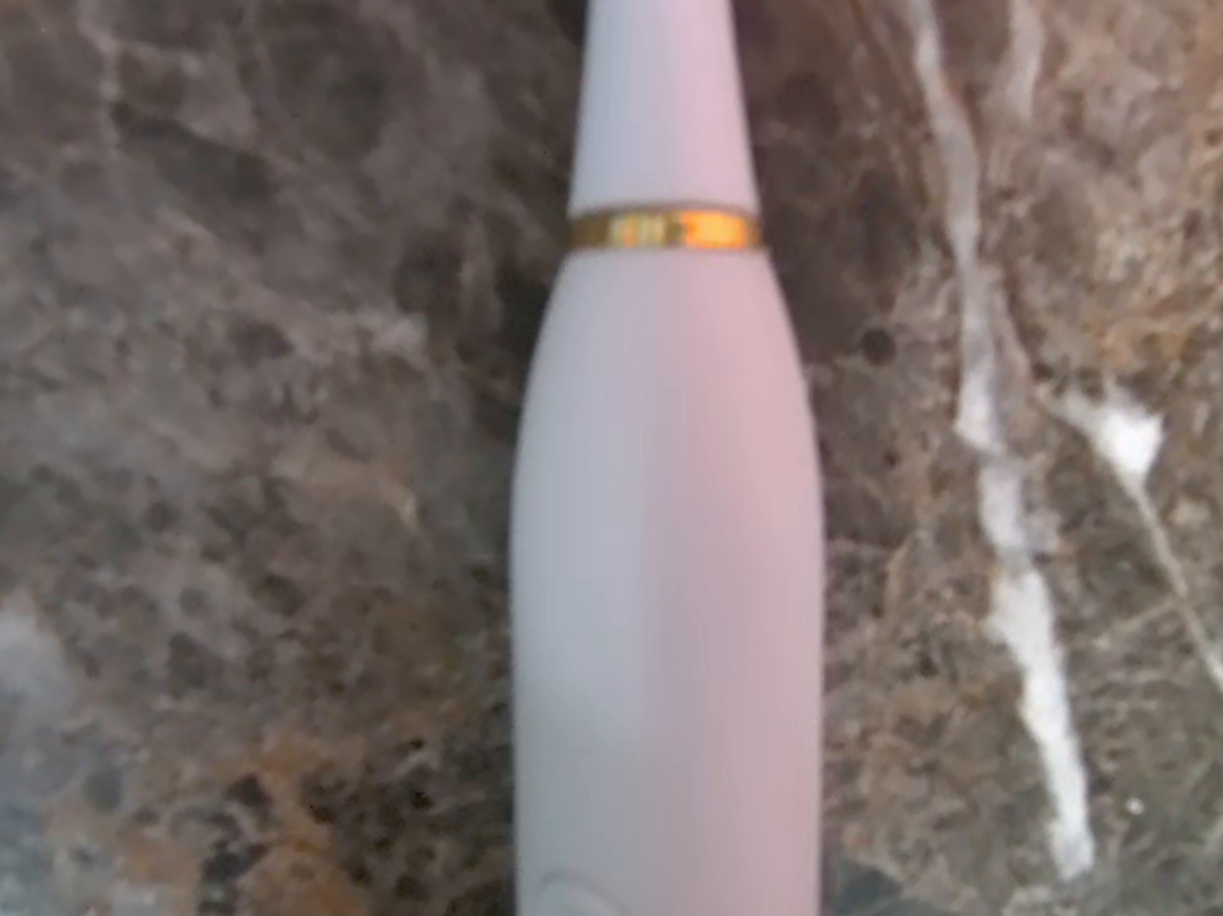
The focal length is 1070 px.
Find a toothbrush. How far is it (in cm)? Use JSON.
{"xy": [666, 456], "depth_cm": 7.6}
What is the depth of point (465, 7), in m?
0.084
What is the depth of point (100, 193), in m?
0.080
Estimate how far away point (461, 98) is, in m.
0.085
